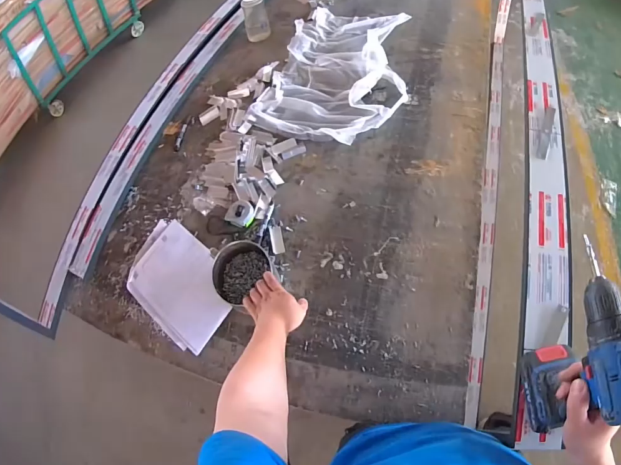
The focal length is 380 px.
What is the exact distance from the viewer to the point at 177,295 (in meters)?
0.952

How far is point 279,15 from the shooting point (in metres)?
1.528

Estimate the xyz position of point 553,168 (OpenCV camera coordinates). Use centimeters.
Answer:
(43.8, -11.5, 58.8)

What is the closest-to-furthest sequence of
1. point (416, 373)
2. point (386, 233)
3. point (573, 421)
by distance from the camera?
point (573, 421), point (416, 373), point (386, 233)

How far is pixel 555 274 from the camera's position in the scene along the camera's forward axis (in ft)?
1.648

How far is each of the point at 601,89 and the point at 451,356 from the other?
2.650 meters

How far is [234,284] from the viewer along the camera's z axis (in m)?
0.891

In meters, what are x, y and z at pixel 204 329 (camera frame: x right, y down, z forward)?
(-0.274, 0.233, 0.900)

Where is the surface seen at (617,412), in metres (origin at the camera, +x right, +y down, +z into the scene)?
(0.250, 0.175, 0.231)

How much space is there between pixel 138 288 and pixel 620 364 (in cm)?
105.5

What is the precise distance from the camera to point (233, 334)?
2.875ft

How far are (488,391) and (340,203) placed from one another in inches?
42.98

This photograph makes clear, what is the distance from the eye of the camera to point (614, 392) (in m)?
0.238

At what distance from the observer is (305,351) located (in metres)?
0.827

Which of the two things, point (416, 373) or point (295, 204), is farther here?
point (295, 204)

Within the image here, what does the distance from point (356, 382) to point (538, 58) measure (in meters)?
0.877

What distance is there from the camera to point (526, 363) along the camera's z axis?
430mm

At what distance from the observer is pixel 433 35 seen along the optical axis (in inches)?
48.79

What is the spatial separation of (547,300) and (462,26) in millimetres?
1203

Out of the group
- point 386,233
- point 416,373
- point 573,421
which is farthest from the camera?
point 386,233

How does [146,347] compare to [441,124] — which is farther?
[441,124]

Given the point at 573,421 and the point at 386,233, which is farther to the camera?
the point at 386,233

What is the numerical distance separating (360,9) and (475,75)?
2.123 feet
